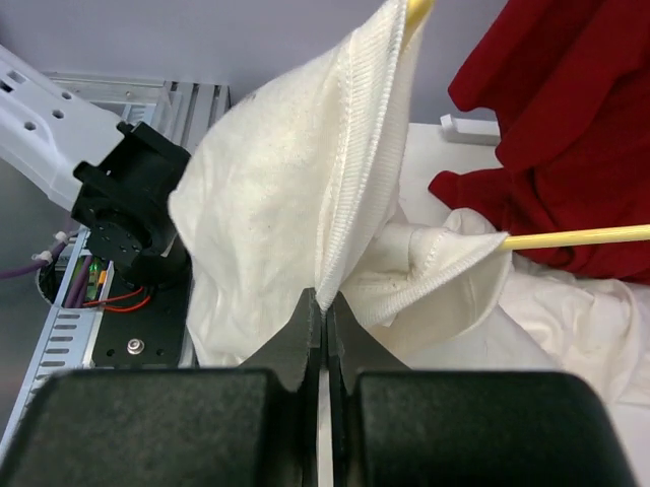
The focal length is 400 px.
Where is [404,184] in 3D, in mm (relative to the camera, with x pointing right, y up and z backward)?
(97, 82, -510)

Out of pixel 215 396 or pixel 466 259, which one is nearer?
pixel 215 396

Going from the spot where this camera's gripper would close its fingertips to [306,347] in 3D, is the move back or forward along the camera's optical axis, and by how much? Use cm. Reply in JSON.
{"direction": "back", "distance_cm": 5.8}

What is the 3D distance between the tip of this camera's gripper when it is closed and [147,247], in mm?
195

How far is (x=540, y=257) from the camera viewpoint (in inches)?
15.91

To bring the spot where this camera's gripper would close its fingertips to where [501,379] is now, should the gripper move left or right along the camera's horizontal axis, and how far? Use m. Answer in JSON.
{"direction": "right", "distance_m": 0.016}

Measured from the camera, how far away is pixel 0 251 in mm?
380

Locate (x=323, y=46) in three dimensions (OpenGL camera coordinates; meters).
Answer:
(-0.008, 0.273, -0.534)

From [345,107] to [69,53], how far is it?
1.867 feet

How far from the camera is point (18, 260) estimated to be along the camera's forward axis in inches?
14.83

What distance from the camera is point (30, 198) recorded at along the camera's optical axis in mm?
418

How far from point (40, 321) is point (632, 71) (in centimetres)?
54.7

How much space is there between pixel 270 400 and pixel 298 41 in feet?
1.87

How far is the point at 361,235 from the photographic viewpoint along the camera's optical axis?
128 millimetres

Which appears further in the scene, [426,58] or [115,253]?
[426,58]

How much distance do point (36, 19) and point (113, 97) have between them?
0.12 m

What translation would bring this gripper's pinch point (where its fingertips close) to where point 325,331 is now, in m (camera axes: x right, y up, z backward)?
(0.001, -0.003, 0.043)

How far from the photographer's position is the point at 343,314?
116 millimetres

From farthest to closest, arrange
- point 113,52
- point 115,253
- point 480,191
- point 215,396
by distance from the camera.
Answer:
point 113,52
point 480,191
point 115,253
point 215,396

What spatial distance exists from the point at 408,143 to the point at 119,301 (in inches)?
16.19

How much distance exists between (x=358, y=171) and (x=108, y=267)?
0.35 m

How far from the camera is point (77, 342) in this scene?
0.34 m

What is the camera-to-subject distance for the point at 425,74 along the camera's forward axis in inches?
22.74

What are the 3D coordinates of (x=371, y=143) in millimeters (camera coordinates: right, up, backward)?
(12, 30, -116)

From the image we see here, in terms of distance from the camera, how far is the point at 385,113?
0.12 m

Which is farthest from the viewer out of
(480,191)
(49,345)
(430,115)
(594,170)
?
(430,115)

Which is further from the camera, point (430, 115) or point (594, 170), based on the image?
point (430, 115)
